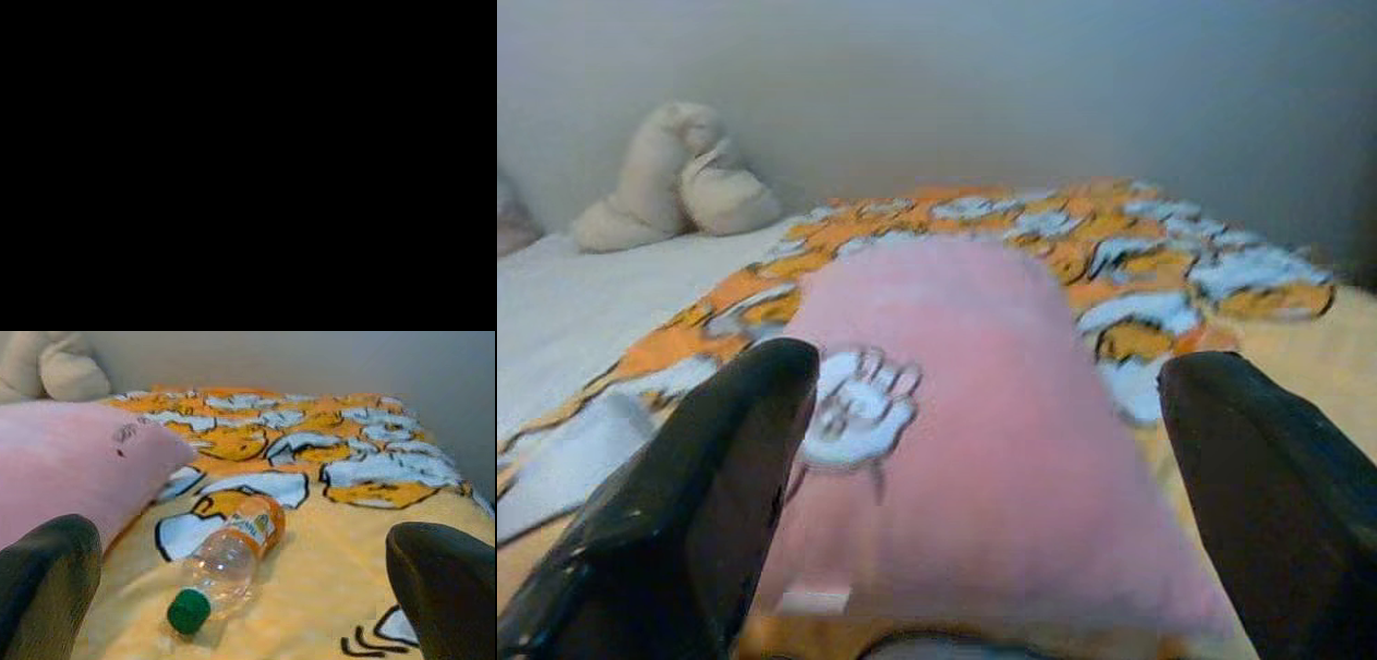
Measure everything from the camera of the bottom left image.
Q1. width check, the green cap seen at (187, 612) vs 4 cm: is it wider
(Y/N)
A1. N

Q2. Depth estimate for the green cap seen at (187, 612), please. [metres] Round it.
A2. 0.34 m

